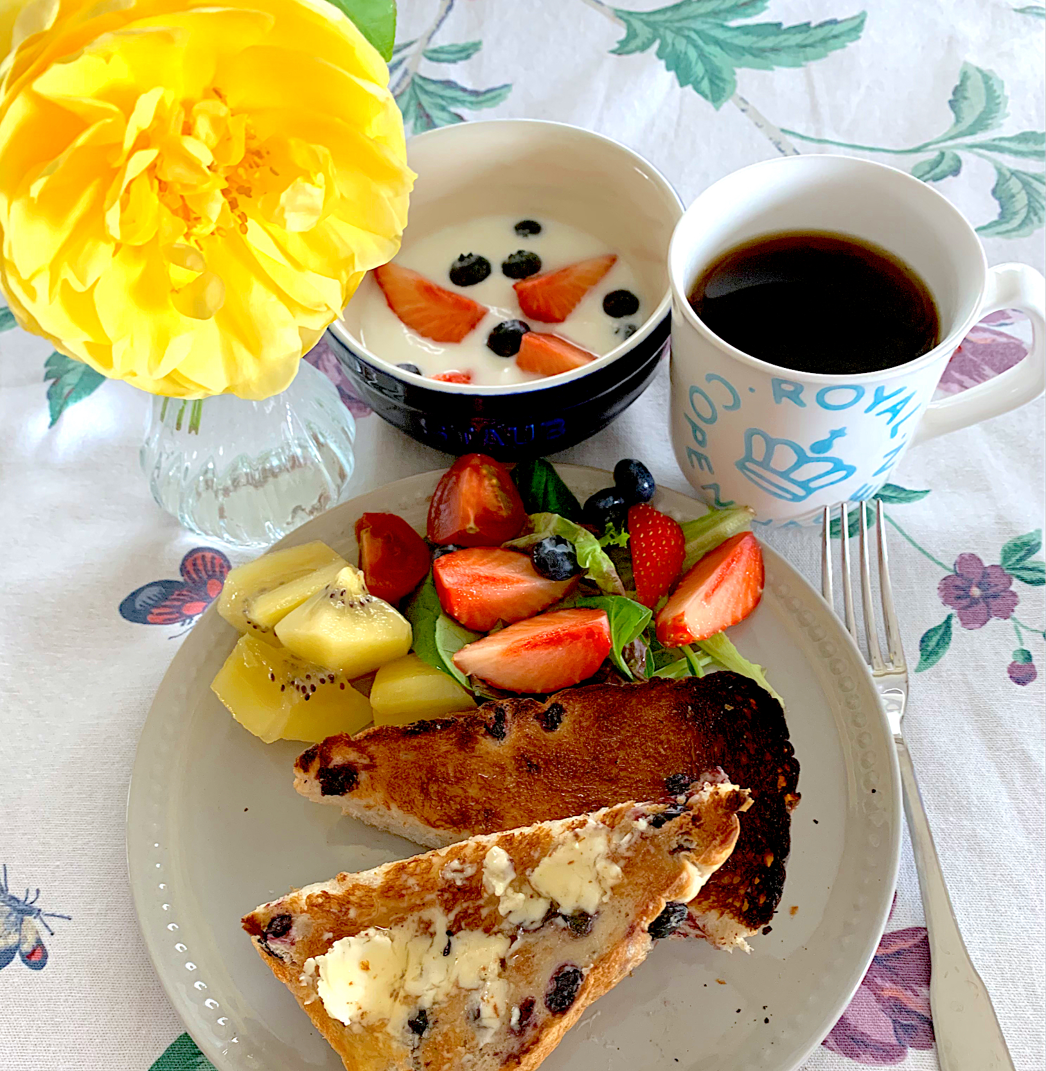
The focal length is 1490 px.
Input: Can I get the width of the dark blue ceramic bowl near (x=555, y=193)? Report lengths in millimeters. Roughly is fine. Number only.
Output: 102
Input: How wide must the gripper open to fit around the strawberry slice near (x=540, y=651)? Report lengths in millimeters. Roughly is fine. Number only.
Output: 21
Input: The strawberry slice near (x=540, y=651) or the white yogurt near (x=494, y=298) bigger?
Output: white yogurt
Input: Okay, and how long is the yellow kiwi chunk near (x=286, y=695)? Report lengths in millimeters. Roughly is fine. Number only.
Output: 44
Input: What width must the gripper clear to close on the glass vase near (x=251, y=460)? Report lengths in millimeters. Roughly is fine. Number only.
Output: 64
